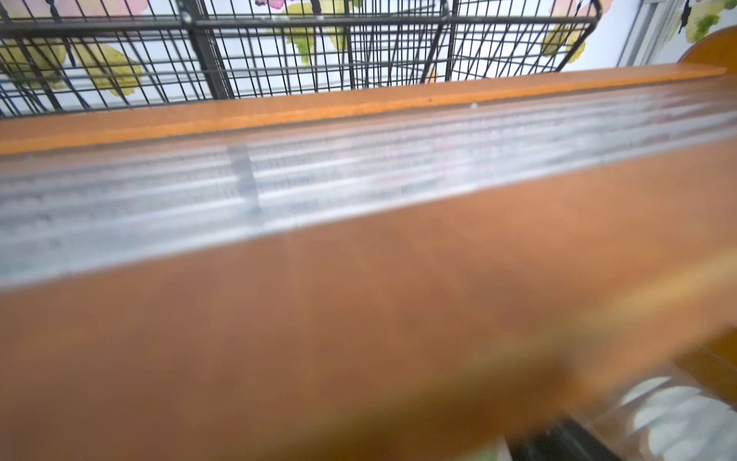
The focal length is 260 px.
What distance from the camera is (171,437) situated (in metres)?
0.053

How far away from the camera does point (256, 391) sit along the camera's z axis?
59mm

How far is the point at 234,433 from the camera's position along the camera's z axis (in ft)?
0.173

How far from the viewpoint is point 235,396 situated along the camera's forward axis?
0.190 feet

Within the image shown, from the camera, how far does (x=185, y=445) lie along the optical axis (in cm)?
5.1

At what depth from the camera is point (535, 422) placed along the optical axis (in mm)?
67

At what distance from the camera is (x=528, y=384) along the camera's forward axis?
2.50 inches
